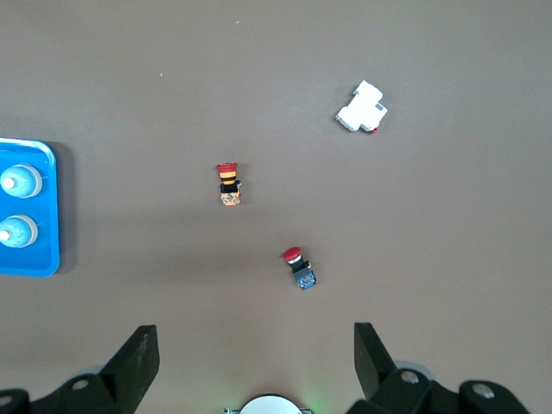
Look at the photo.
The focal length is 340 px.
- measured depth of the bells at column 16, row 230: 0.627 m
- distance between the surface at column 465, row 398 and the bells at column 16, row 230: 0.764 m
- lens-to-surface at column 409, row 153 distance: 0.625 m
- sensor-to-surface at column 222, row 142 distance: 0.629 m
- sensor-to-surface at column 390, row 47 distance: 0.594 m
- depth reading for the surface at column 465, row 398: 0.094 m
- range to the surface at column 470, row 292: 0.670 m
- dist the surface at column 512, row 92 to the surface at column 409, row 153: 0.212 m
